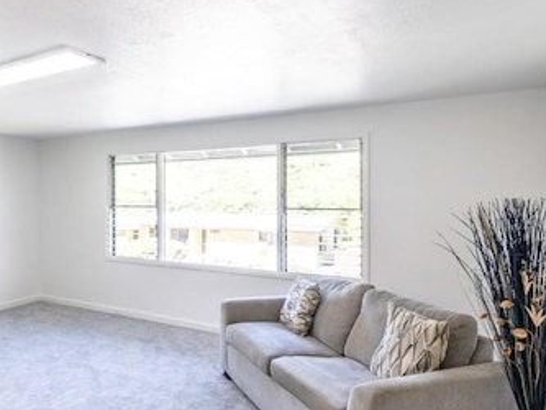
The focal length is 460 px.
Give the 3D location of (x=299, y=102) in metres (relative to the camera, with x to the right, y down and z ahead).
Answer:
(0.21, -0.95, 4.38)

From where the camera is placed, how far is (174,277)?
18.3 feet

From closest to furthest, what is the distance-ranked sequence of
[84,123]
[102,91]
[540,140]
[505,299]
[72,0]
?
[72,0], [505,299], [102,91], [540,140], [84,123]

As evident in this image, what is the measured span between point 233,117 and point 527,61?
267 centimetres

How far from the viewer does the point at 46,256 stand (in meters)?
6.50

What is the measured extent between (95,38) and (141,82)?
0.99 m

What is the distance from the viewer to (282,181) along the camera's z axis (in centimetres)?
511

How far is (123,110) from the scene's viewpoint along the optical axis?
4.38m

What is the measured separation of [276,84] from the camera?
11.8ft

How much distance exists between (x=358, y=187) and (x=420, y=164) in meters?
0.61

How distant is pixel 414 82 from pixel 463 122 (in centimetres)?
88

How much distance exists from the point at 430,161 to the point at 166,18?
10.1ft

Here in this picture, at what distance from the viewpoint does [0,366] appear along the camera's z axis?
393 cm

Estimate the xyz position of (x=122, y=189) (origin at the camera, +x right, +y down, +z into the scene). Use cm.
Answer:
(-204, -21, 600)

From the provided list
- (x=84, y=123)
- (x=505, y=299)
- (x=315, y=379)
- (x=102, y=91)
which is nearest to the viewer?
(x=505, y=299)

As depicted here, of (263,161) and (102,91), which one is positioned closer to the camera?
(102,91)

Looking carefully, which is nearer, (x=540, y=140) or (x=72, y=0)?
(x=72, y=0)

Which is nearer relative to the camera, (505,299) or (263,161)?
(505,299)

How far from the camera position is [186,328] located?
17.7ft

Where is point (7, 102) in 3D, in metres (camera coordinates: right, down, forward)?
(-2.34, -0.90, 3.75)

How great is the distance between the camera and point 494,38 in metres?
2.80

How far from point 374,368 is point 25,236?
5.39m

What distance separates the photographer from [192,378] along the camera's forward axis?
3935mm
